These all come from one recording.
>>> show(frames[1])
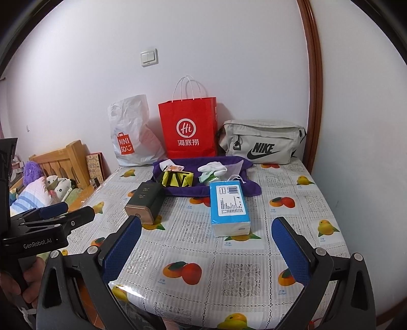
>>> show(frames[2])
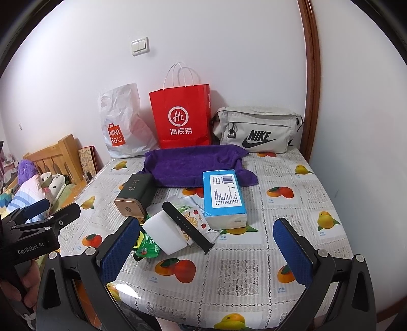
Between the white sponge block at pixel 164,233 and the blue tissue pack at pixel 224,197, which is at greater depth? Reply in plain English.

When the white sponge block at pixel 164,233 and the blue tissue pack at pixel 224,197 are compared by camera distance, the farther is the blue tissue pack.

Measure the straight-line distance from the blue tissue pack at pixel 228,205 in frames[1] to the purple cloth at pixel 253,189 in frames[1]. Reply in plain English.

The 3D distance between the blue tissue pack at pixel 228,205 in frames[1] and the purple cloth at pixel 253,189 in frames[1] comes to 0.148 m.

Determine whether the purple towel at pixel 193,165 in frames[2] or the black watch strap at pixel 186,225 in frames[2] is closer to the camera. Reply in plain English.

Of the purple towel at pixel 193,165 in frames[2] and the black watch strap at pixel 186,225 in frames[2], the lower depth value goes to the black watch strap.

